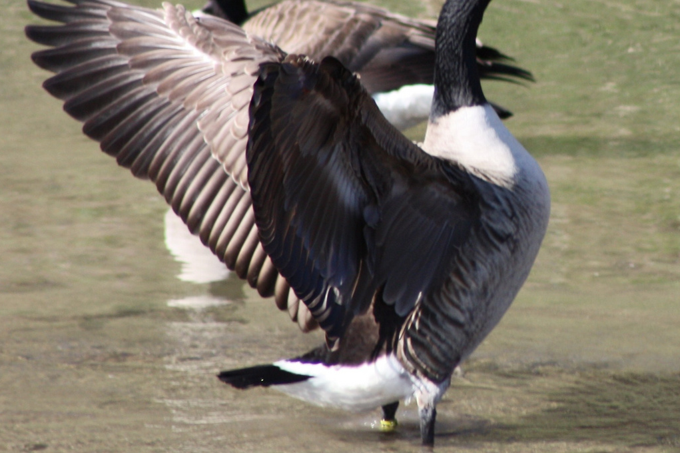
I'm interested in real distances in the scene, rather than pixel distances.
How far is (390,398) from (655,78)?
9.66 metres

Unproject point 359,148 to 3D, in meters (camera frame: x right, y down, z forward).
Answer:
(0.05, -0.21, 7.93)

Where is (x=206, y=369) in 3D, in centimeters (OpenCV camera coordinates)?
(-45, 49, 987)

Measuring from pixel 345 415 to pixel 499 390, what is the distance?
0.55 meters

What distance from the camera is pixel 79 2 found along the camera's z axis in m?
9.51

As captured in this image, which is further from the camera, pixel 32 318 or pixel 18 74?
pixel 18 74

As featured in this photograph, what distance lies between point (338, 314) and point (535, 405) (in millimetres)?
1191

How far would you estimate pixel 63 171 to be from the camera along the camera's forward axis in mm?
14253

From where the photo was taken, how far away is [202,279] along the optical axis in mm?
11902

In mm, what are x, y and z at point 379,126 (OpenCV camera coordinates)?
(106, -270, 7797)

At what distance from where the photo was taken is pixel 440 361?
28.2ft

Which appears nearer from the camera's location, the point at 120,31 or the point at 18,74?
the point at 120,31

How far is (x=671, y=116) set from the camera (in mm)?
16553

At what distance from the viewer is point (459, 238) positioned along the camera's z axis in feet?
28.0

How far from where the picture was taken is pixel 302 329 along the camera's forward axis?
30.5ft

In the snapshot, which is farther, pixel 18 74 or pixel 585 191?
pixel 18 74

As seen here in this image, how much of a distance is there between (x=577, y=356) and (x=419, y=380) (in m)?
1.64

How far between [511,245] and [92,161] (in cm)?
628

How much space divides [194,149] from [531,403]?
1395 mm

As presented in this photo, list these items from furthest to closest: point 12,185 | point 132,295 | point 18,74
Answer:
point 18,74
point 12,185
point 132,295

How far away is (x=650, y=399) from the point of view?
9454 millimetres

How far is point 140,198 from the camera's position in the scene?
538 inches

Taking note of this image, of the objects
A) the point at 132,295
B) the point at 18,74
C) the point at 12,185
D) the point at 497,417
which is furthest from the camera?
the point at 18,74
